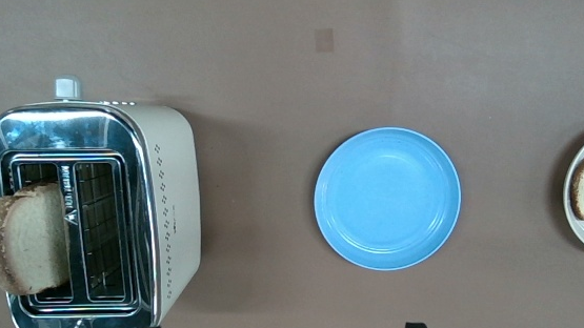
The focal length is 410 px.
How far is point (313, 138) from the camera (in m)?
0.558
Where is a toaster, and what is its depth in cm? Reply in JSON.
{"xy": [121, 160], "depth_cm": 37.7}
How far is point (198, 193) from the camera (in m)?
0.545
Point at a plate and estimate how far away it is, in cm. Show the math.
Location: (387, 196)
Edges: (315, 198), (460, 198)
Apparent size = 460 - 315 = 145 px
Physical size ≈ 19.7 cm
Distance from the camera = focal length × physical size / apparent size = 410 × 19.7 / 145 = 55.7 cm
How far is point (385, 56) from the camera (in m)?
0.540
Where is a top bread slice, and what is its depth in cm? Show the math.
Location: (25, 230)
Edges: (21, 189), (30, 293)
Apparent size = √((30 - 21)² + (293 - 189)²) = 104 px
Physical size ≈ 9.6 cm
Distance from the camera = focal length × physical size / apparent size = 410 × 9.6 / 104 = 37.8 cm
